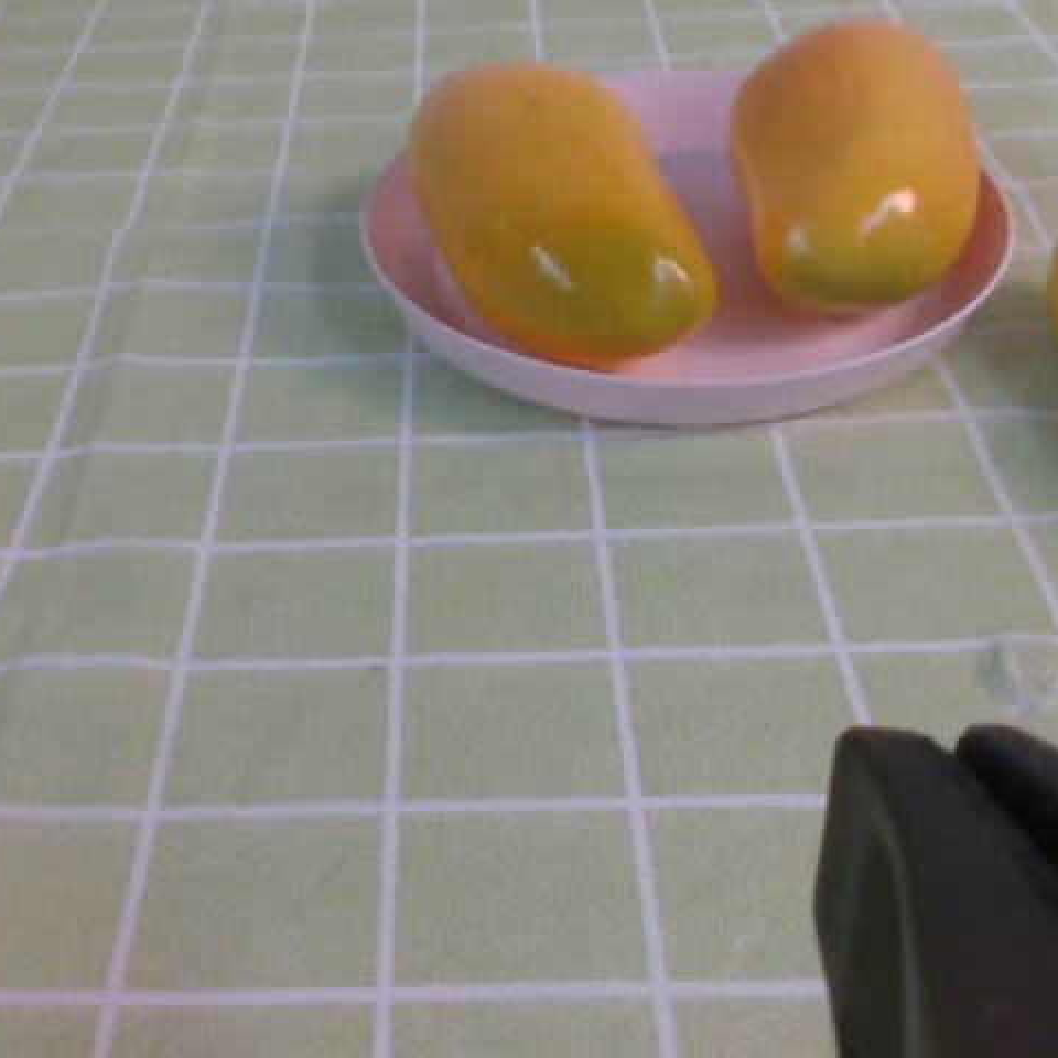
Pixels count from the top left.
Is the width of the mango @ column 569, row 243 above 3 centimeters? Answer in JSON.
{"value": true}

